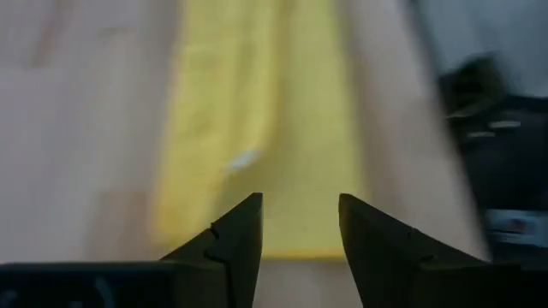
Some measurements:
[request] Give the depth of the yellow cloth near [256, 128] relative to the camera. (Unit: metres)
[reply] 0.203
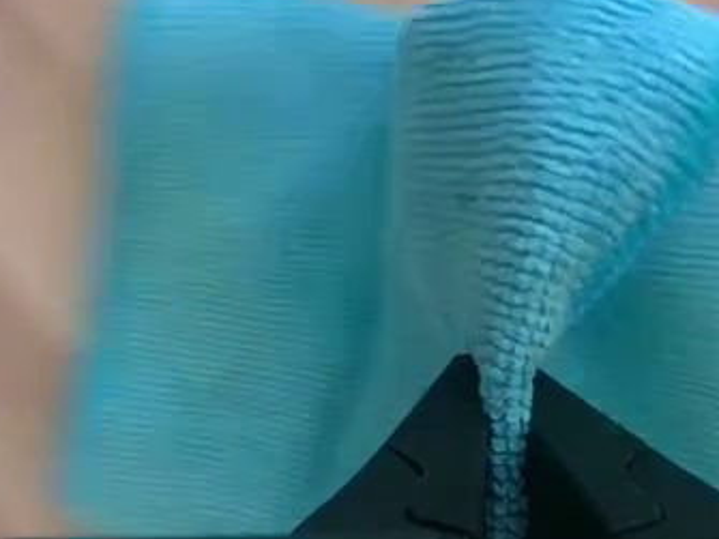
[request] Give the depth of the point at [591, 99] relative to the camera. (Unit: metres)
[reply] 0.101
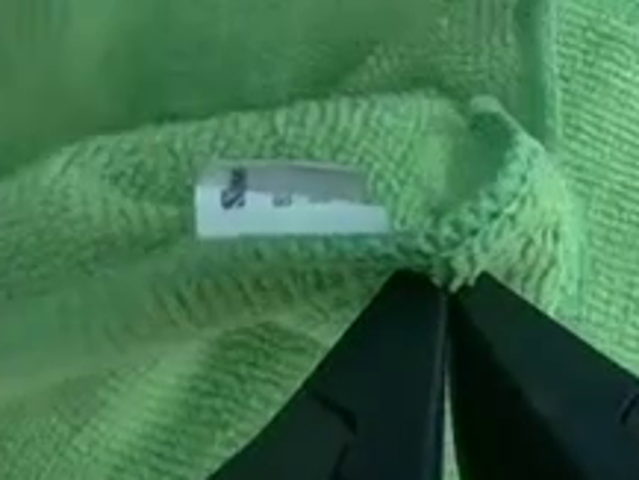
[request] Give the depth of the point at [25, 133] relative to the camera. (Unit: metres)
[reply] 0.151
